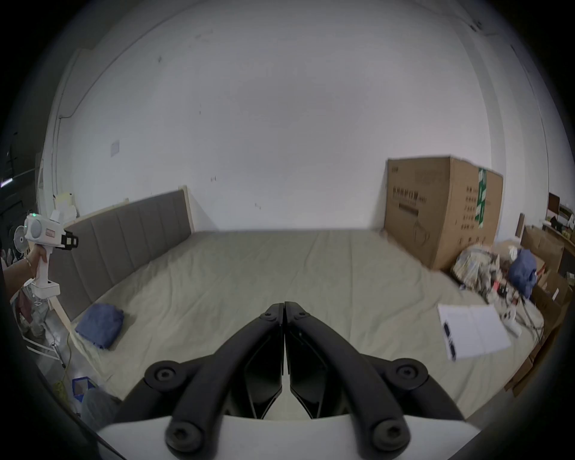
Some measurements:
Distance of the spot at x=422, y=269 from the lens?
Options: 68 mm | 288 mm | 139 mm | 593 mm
593 mm
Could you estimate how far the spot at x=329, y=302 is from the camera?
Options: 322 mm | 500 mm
500 mm
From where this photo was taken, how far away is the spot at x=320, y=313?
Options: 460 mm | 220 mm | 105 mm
460 mm
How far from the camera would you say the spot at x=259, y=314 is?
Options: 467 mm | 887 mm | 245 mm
467 mm
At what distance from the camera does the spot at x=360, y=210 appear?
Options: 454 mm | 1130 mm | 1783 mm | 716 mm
1130 mm
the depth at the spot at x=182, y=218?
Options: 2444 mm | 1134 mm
1134 mm
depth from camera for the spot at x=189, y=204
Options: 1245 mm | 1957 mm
1245 mm
